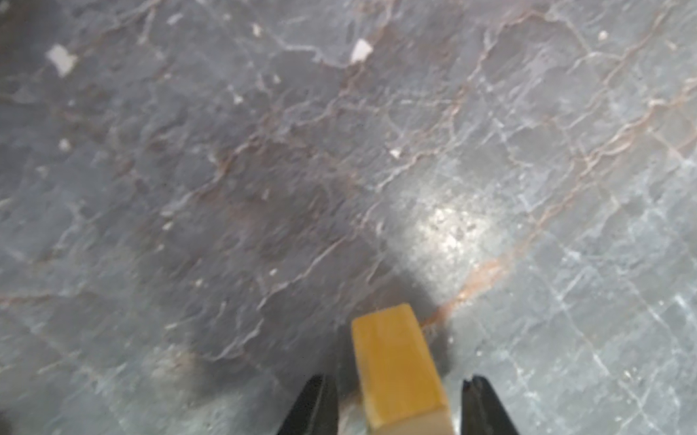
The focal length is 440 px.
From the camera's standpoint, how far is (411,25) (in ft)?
0.27

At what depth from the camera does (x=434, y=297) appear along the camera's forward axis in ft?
0.34

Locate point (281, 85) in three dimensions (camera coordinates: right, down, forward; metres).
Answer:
(-0.013, -0.024, 0.085)

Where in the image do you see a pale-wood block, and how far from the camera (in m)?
[394,350], 0.093 m

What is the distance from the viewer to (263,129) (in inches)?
3.43

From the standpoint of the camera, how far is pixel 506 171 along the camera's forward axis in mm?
95

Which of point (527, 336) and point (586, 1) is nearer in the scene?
point (586, 1)

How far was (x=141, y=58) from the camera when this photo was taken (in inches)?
3.19

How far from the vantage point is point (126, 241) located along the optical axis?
0.300ft

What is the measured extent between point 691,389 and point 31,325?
0.16 m

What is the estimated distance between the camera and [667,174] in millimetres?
100

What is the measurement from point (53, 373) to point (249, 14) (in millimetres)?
77

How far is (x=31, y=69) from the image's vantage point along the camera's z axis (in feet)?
0.26

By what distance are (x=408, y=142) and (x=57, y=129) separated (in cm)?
6.5

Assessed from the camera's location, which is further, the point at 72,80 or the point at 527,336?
the point at 527,336

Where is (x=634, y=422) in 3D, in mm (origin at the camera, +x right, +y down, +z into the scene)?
(80, 53, 123)

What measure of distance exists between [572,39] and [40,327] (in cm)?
12.1

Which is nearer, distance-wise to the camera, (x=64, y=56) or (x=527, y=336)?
(x=64, y=56)
